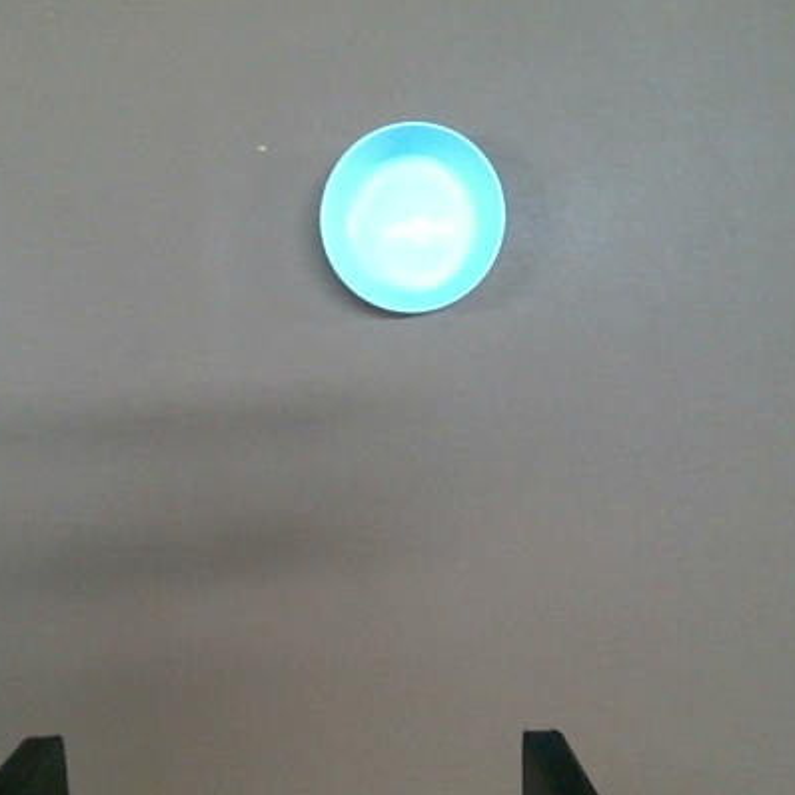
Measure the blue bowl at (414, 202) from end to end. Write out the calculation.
Actual size: about 12.5 cm
Opposite edges: (412, 122), (412, 312)
Apparent size = 312 - 122 = 190 px
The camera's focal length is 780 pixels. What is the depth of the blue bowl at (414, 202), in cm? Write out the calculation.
Depth = focal length * actual size / apparent size = 780 * 12.5 / 190 = 51.3 cm
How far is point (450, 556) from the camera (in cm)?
58.6
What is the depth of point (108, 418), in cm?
58.0
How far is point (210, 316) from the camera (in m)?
0.562
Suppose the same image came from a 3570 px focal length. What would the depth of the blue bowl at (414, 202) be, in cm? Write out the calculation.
Depth = focal length * actual size / apparent size = 3570 * 12.5 / 190 = 234.9 cm
